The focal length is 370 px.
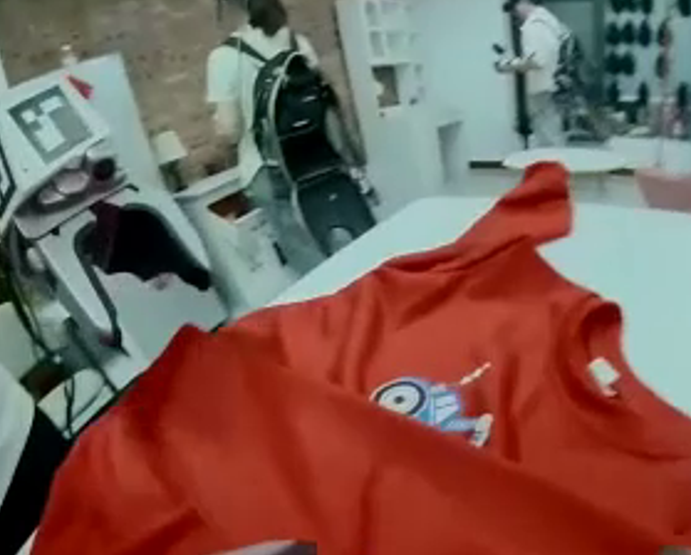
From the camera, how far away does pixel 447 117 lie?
3678mm

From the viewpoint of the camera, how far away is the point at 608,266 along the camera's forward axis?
33.5cm

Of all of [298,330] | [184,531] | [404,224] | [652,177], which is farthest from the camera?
[652,177]

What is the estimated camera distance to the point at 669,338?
0.709 ft

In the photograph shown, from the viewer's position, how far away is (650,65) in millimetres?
2748

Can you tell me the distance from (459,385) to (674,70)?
4.335 metres

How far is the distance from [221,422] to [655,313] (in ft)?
1.188

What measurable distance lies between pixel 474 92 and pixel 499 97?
27.8 cm

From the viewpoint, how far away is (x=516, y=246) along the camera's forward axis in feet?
1.126

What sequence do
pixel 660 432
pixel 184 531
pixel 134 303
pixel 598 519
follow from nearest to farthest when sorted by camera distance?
pixel 598 519 < pixel 660 432 < pixel 184 531 < pixel 134 303

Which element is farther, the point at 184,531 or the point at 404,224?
the point at 404,224

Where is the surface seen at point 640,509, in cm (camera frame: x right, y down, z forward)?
(13.1, 10.4, 11.2)

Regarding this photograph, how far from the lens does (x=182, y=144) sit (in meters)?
2.543

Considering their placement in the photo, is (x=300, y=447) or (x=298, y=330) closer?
(x=300, y=447)

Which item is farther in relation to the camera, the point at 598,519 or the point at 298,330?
the point at 298,330

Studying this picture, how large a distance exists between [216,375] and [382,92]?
3.983 m

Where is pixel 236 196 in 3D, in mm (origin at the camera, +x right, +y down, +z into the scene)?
(-668, -494, 2426)

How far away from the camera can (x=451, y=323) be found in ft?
0.973

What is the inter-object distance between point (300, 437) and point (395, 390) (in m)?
0.071

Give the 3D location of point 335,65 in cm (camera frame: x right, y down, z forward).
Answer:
(-17.1, -189.3, 338.4)

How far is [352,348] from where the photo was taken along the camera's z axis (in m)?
0.303

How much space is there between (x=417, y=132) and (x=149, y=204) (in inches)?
136.54

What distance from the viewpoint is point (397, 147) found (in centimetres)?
355.9
